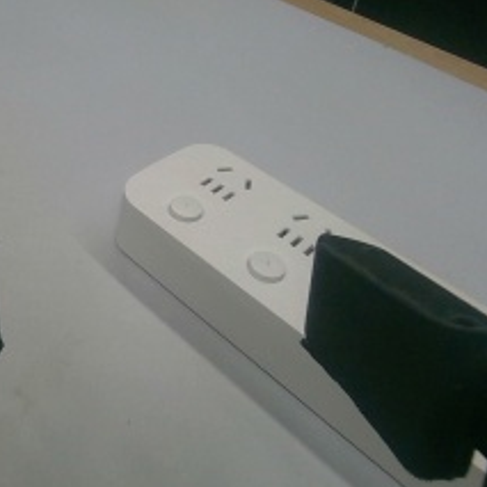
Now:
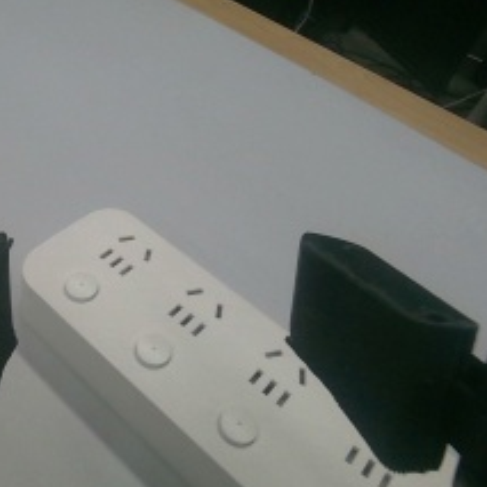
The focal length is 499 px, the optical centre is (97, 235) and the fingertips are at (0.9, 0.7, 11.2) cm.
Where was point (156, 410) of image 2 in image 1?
[276, 321]
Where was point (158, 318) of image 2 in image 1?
[267, 239]
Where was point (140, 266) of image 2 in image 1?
[242, 193]
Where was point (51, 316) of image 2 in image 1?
[157, 233]
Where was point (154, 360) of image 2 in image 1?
[269, 274]
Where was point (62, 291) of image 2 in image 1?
[167, 211]
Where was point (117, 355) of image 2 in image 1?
[230, 269]
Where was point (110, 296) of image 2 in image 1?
[216, 217]
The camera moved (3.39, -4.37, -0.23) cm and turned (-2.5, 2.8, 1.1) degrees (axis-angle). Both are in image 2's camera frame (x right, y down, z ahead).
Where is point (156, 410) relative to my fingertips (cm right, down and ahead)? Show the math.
Same point in image 1: (276, 321)
Lens distortion: small
Without the rotation = (276, 321) rotated by (2.5, -2.8, -1.1) degrees = (249, 294)
Parallax in y = 294 - 410 = -116 px
Pixels from centre = 294 - 235 = 59 px
Depth = (focal length * move down - pixels from centre * move ahead) / parallax = (499 * (-4.37) - 59 * (-0.23)) / (-116) = (-2180.63 - (-13.57)) / (-116) = -2167.06 / (-116) = 18.7 cm
Right of the camera = (x - centre x) * depth / focal length = (156 - 97) * 18.7 / 499 = 2.2 cm
Down from the camera = (y - centre y) * depth / focal length = (410 - 235) * 18.7 / 499 = 6.6 cm
Offset = (right, down, depth) - fingertips = (2.2, 6.6, 18.7) - (0.9, 0.7, 11.2) = (1.3, 5.9, 7.5) cm
Between the fingers? no
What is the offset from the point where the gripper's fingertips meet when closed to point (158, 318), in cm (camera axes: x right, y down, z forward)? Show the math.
Same point in image 1: (267, 239)
Lens distortion: small
Without the rotation = (267, 239) rotated by (2.5, -2.8, -1.1) degrees = (240, 214)
Parallax in y = 214 - 318 = -104 px
Pixels from centre = 214 - 235 = -21 px
Depth = (focal length * move down - pixels from centre * move ahead) / parallax = (499 * (-4.37) - (-21) * (-0.23)) / (-104) = (-2180.63 - 4.83) / (-104) = -2185.46 / (-104) = 21.0 cm
Right of the camera = (x - centre x) * depth / focal length = (158 - 97) * 21.0 / 499 = 2.6 cm
Down from the camera = (y - centre y) * depth / focal length = (318 - 235) * 21.0 / 499 = 3.5 cm
Offset = (right, down, depth) - fingertips = (2.6, 3.5, 21.0) - (0.9, 0.7, 11.2) = (1.7, 2.8, 9.8) cm
Between the fingers? no
